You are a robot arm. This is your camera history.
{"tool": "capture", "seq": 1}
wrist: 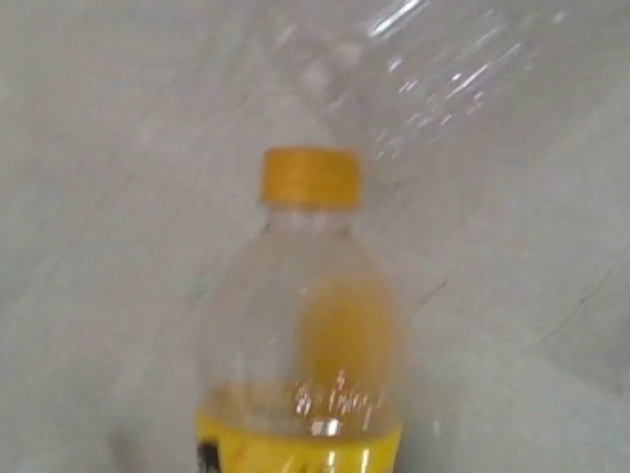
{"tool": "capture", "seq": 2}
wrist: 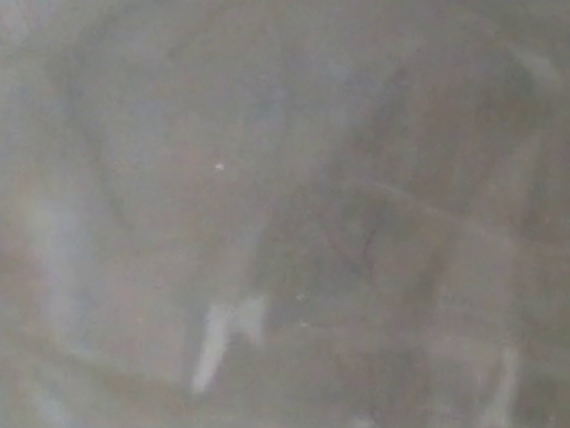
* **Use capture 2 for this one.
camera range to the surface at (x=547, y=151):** 0.080m
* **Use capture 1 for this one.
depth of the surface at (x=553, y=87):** 0.225m
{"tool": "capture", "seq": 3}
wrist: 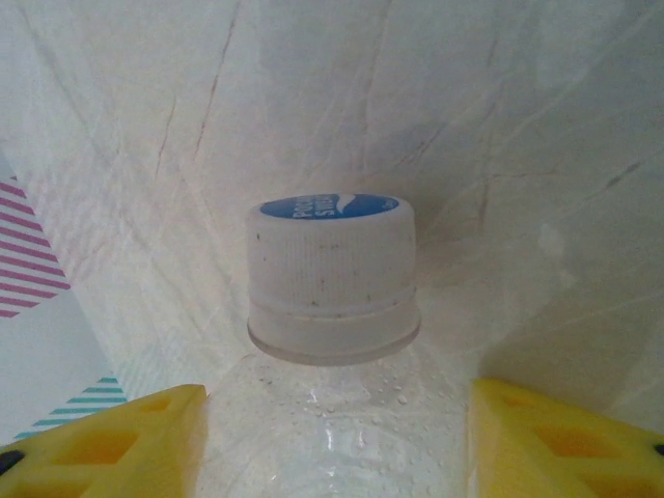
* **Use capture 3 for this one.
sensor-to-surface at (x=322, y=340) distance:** 0.072m
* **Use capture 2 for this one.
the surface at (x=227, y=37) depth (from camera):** 0.099m
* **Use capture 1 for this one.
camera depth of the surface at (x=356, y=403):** 0.214m
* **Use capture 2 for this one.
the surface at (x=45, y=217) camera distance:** 0.138m
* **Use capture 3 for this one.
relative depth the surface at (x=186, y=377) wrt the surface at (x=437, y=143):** 0.143m
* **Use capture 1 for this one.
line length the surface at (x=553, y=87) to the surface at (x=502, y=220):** 0.043m
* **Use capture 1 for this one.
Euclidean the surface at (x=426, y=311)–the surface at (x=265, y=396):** 0.066m
